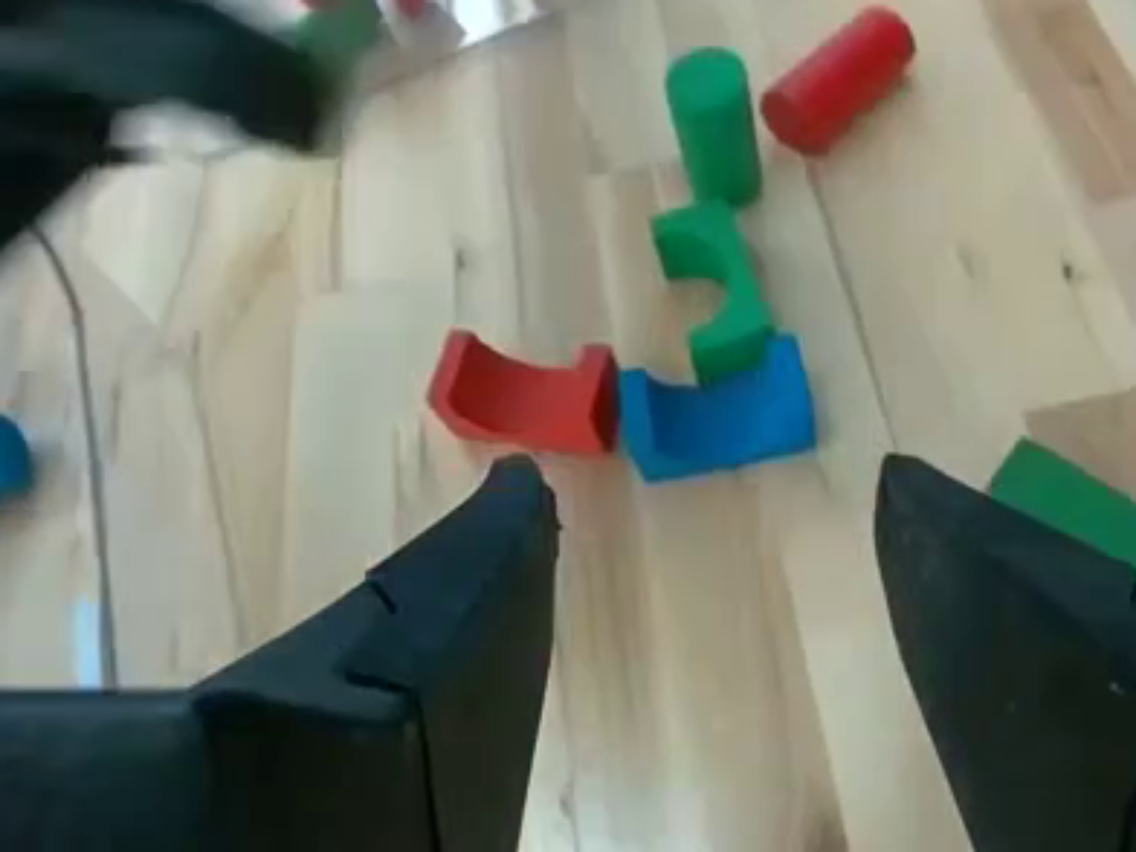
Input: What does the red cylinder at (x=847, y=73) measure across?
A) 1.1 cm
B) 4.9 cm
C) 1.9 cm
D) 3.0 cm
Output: D
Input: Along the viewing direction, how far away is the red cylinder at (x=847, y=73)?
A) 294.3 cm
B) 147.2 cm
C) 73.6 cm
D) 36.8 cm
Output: D
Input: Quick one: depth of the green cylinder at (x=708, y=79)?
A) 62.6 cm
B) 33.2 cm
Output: B
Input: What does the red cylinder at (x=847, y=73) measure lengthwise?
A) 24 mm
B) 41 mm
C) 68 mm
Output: C
